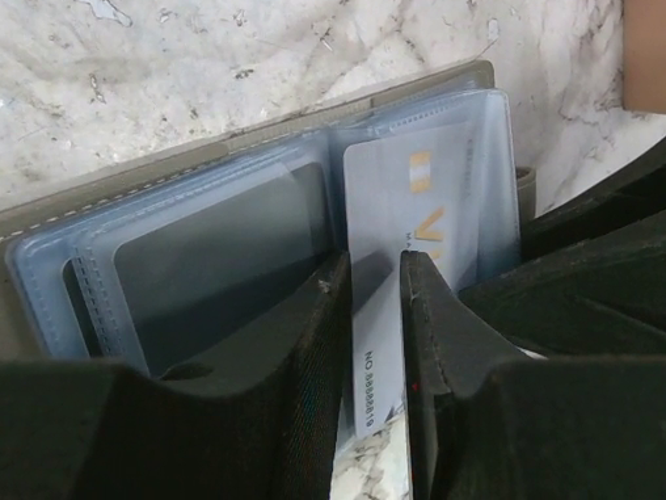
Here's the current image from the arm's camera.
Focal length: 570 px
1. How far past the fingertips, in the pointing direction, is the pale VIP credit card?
2.1 centimetres
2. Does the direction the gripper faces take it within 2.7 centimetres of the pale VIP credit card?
yep
